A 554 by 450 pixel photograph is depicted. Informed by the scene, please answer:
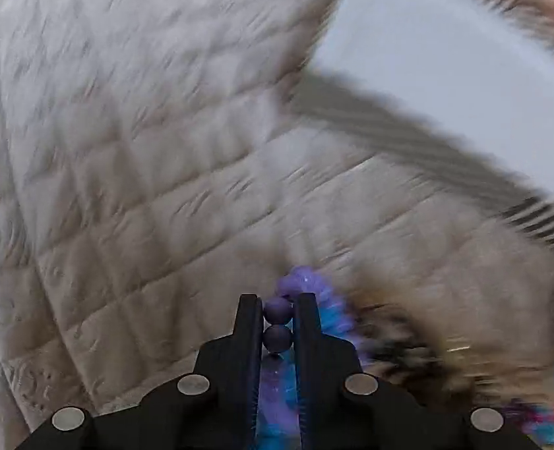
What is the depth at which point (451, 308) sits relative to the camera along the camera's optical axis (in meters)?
0.194

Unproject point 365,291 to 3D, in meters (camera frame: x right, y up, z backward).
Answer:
(0.041, -0.032, -0.187)

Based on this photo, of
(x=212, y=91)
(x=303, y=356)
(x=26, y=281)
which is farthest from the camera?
(x=212, y=91)

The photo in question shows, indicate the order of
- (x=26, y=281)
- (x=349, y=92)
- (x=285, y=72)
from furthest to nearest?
(x=285, y=72), (x=349, y=92), (x=26, y=281)

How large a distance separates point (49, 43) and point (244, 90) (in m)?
0.128

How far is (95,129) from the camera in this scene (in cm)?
18.9

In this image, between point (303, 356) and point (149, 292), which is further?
point (149, 292)

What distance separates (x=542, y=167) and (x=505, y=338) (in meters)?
0.142

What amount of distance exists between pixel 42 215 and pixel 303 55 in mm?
185

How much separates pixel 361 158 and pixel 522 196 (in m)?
0.099

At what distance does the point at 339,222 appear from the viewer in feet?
0.654

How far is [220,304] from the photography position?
0.170 metres

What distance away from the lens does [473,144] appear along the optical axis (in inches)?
9.54

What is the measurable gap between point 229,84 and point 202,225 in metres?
0.090

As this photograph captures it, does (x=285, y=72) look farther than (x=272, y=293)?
Yes

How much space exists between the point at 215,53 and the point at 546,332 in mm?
267

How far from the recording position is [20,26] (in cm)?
20.4

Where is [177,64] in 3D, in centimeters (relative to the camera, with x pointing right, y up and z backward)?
(-5.8, 9.3, -21.9)

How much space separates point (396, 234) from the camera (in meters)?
0.205

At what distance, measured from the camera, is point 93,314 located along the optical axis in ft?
0.505

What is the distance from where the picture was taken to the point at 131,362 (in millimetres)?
150

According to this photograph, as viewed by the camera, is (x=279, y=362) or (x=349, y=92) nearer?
(x=279, y=362)

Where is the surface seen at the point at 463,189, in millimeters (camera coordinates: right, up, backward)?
(111, 20, -222)
